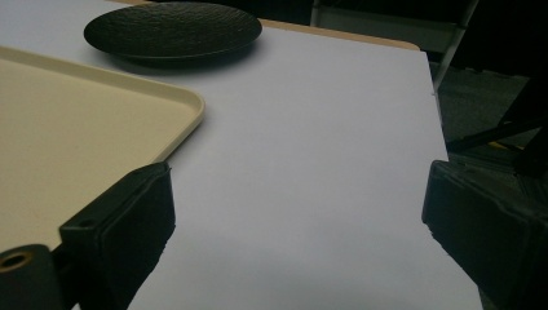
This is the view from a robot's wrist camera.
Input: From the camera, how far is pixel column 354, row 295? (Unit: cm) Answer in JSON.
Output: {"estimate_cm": 14.1}
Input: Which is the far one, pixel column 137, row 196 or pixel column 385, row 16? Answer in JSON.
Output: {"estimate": "pixel column 385, row 16"}
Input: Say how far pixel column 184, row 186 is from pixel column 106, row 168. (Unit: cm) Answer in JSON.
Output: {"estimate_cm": 5.6}
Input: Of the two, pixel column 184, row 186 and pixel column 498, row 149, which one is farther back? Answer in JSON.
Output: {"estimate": "pixel column 498, row 149"}
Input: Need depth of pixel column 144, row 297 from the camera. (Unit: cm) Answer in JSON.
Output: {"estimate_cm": 13.3}
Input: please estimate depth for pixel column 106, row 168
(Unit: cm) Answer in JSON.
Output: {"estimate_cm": 19.1}
